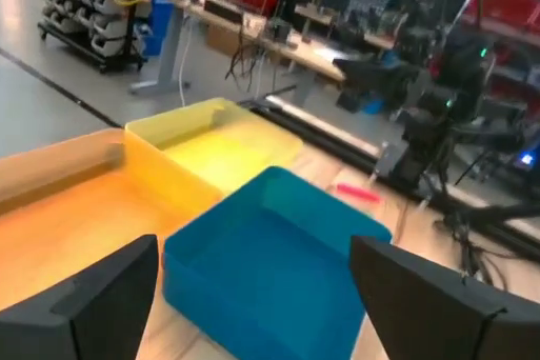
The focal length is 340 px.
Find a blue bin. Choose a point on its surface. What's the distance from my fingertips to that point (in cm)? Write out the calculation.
Where the fingertips would meet: pixel (258, 252), depth ≈ 11.0 cm
Blue bin: pixel (277, 264), depth ≈ 43.2 cm
Forward = object depth − fingertip depth = 43.2 − 11.0 = 32.2 cm
Right of the fingertips ≈ 5.3 cm
Down from the fingertips ≈ 7.2 cm
Straight-line distance = √(forward² + right² + down²) = √(32.2² + 5.3² + 7.2²) = 33.4 cm
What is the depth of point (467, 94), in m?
0.562
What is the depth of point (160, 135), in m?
0.547
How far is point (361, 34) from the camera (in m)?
3.521
